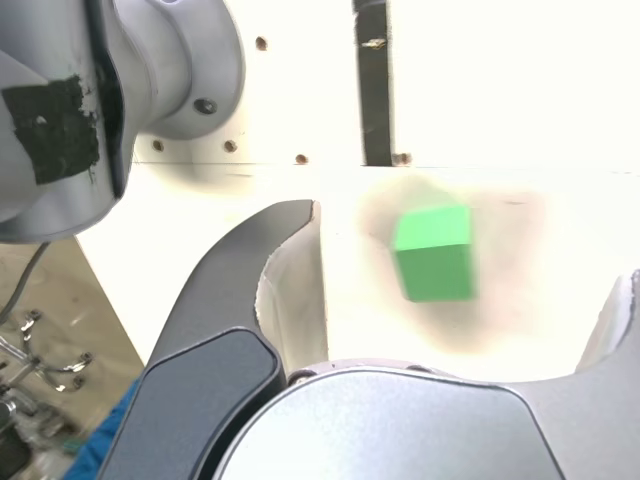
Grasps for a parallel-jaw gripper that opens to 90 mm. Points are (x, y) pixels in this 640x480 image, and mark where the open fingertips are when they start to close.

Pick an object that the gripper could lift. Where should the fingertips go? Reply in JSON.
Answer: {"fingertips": [[388, 251], [493, 239]]}

